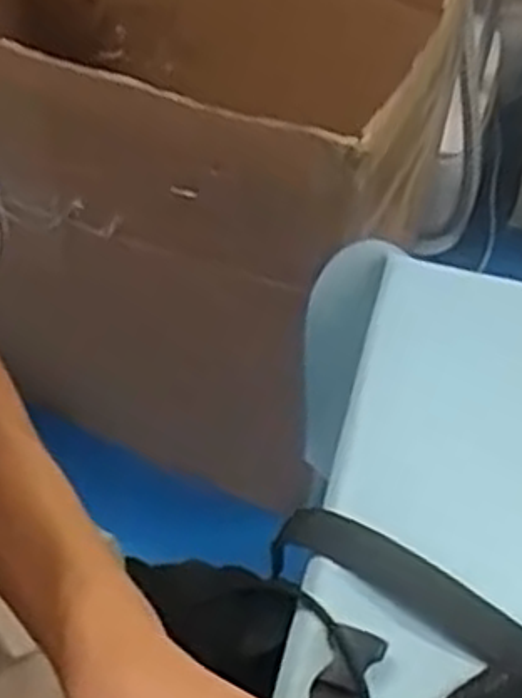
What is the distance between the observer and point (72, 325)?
49.00 inches

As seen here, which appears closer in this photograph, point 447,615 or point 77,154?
point 447,615

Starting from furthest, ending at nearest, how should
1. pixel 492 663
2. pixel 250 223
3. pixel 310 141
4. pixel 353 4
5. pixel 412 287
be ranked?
pixel 353 4, pixel 250 223, pixel 310 141, pixel 412 287, pixel 492 663

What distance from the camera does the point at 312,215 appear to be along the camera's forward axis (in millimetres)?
873

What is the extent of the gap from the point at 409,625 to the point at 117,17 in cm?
101.0

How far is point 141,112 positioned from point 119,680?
581 mm

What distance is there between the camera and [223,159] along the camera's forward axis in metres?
0.855

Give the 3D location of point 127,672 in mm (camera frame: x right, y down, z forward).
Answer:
(-45, 108, 356)

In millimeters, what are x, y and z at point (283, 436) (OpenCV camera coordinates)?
(25, 99, 1210)

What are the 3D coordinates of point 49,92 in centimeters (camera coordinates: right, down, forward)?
(-17.4, -21.0, 87.3)

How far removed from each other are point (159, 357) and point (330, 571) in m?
0.684

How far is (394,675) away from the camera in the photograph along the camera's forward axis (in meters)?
0.546

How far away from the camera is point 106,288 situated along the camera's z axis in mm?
1207

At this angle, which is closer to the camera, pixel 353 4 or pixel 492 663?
pixel 492 663

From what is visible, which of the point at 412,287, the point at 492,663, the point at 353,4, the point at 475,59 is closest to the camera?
the point at 492,663

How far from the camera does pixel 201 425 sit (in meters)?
1.247

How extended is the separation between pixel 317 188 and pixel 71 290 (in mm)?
464

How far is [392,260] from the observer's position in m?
0.686

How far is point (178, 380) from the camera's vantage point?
1231mm

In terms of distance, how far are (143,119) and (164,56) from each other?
540 mm

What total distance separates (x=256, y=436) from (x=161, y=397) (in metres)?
0.122

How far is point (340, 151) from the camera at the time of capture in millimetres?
812

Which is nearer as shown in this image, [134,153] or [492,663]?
[492,663]
